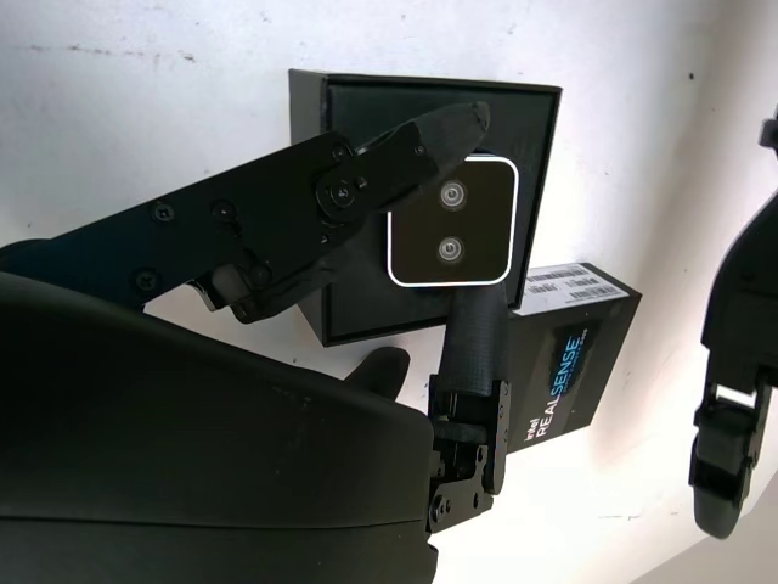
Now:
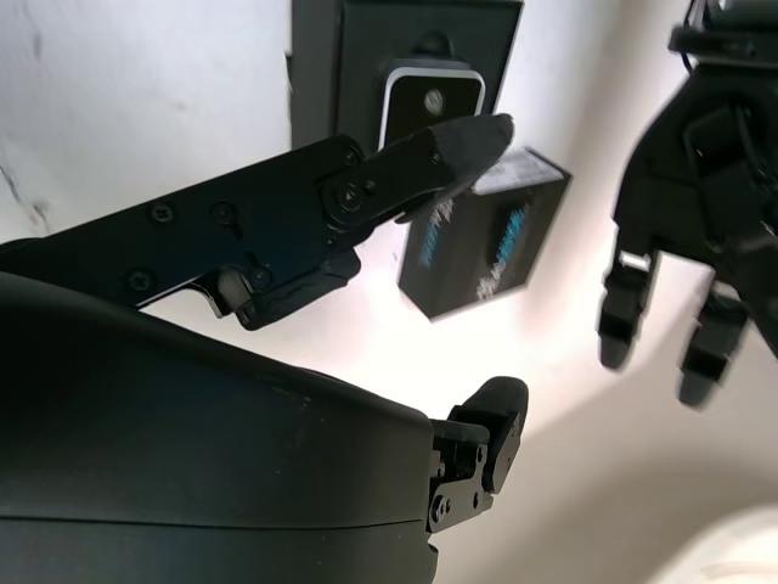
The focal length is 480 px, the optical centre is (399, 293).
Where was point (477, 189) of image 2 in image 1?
[519, 308]
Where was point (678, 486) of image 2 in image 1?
out of view
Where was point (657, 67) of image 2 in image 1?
[746, 176]
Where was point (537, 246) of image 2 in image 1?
[602, 377]
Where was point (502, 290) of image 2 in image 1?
[557, 430]
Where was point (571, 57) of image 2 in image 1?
[635, 163]
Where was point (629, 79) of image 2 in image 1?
[707, 187]
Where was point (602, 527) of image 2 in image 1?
out of view
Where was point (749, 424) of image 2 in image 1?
out of view
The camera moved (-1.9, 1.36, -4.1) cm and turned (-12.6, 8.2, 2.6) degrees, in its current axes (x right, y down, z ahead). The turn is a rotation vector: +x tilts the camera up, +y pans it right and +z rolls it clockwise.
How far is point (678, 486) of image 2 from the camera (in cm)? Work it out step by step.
In image 1: out of view, so can't triangulate
Depth: about 86.6 cm
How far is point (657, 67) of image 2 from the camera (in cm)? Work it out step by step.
In image 1: (746, 176)
Lens distortion: small
Without the rotation = (746, 176) rotated by (12.6, -8.2, -2.6) degrees = (666, 58)
Parallax in x = 666 - 657 = 9 px, too small to triangulate
Depth: about 33.1 cm
